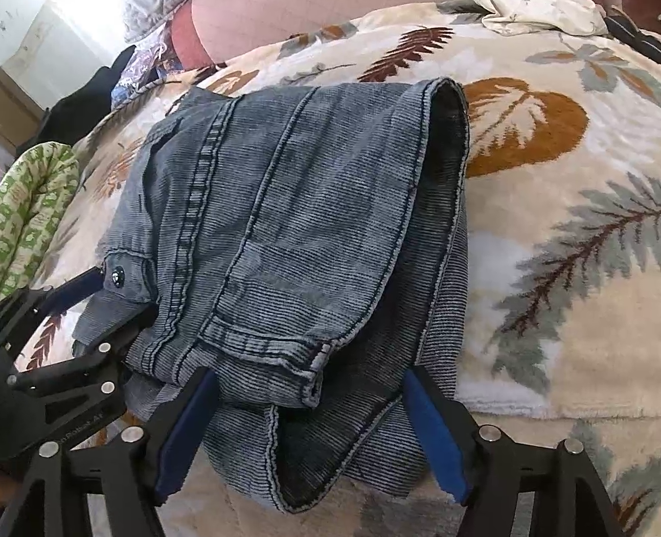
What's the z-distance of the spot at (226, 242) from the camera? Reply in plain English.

Relative to the camera, the spot at (226, 242) sits at a depth of 5.4 in.

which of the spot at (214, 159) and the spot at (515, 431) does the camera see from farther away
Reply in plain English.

Between the spot at (214, 159) and the spot at (515, 431), the more distant from the lens is the spot at (214, 159).

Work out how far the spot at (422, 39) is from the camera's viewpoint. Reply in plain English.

Measured from the camera, the spot at (422, 39) is 10.8 in away.

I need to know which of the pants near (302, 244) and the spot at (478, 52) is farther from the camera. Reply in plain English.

From the camera's viewpoint, the farther of the pants near (302, 244) and the spot at (478, 52) is the spot at (478, 52).

